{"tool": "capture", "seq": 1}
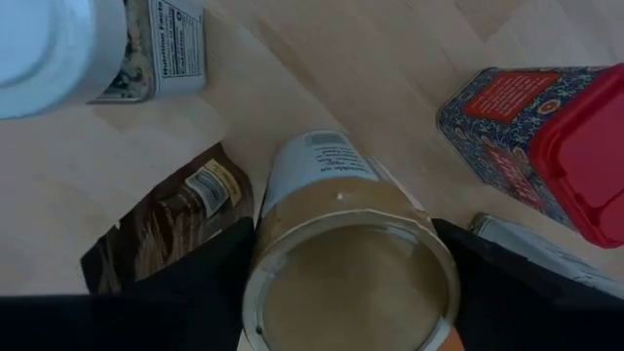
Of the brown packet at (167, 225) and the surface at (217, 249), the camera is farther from the brown packet at (167, 225).
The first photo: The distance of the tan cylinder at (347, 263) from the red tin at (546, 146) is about 8.6 centimeters.
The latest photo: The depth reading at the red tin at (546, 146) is 11.2 centimeters.
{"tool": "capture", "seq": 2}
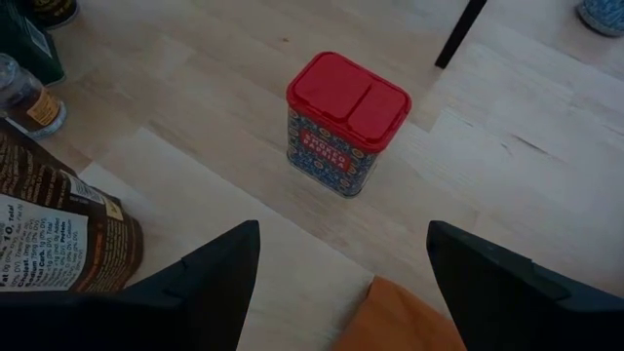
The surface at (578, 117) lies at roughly 29.7 centimeters from the camera.
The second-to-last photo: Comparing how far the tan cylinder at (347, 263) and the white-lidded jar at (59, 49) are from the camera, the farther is the tan cylinder.
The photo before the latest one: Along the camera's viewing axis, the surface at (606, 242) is 12.6 centimeters out.
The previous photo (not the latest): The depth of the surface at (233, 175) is 17.1 centimeters.
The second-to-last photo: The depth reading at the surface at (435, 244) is 8.0 centimeters.
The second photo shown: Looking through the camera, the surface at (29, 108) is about 22.3 centimeters away.
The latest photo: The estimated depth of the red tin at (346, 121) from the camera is 18.0 centimeters.
